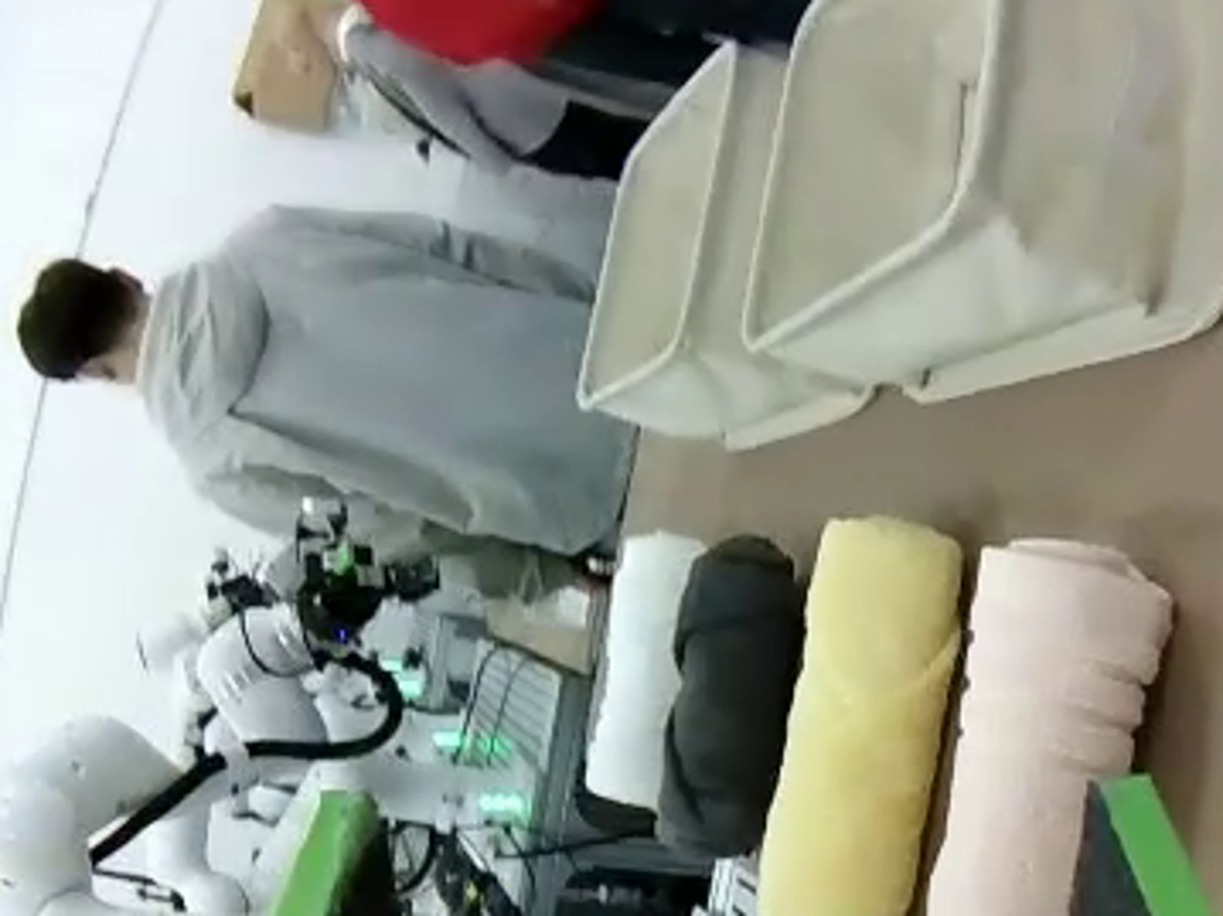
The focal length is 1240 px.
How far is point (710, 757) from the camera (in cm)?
77.8
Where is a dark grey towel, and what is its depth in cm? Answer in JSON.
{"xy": [737, 638], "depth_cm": 78.9}
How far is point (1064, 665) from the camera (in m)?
0.455
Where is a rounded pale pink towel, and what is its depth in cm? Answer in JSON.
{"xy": [1071, 628], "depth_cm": 45.7}
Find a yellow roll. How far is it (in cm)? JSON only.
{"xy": [867, 730], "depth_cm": 59.5}
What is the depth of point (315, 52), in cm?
474.7
